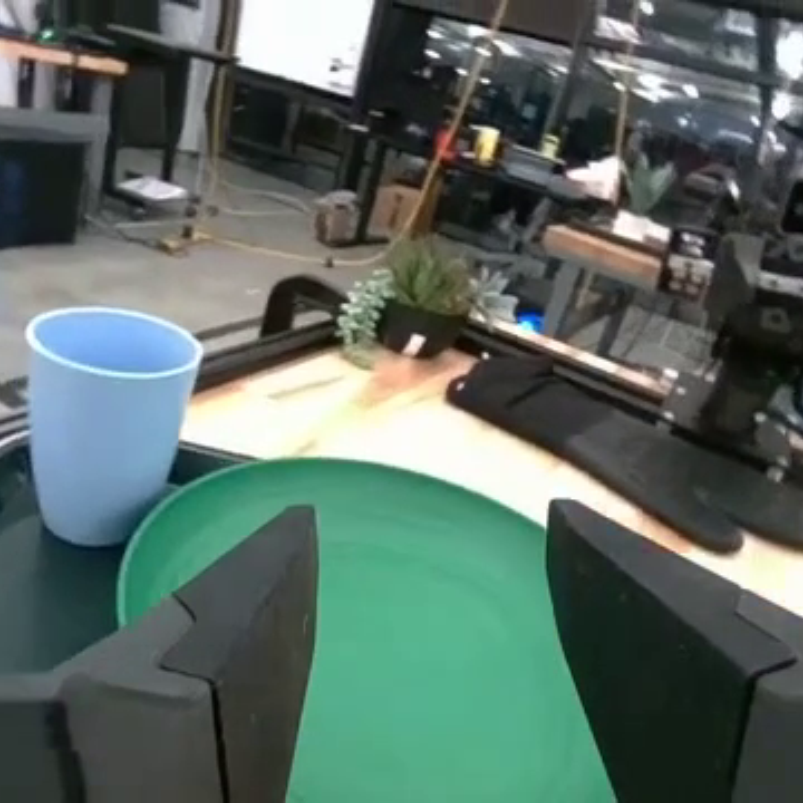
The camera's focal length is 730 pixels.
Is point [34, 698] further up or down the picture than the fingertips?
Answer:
In the picture, point [34, 698] appears further down.
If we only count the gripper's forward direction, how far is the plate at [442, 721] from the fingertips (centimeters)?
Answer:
Estimated 14.7 cm.
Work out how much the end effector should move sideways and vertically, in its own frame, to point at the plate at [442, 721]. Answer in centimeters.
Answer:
It's 2.3 cm to the right and 17.5 cm down.
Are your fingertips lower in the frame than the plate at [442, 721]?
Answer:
No.
